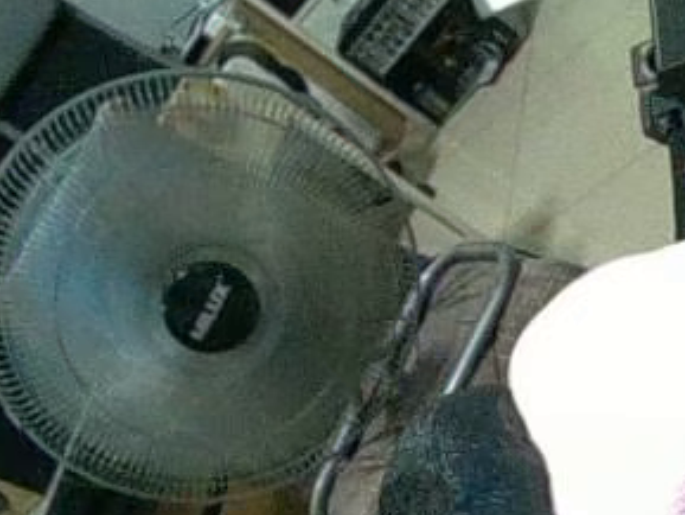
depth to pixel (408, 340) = 1144 millimeters
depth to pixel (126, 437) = 975 millimeters
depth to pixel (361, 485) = 1097 millimeters
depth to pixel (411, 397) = 1097 millimeters
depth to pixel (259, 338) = 954 millimeters
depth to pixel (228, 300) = 958 millimeters
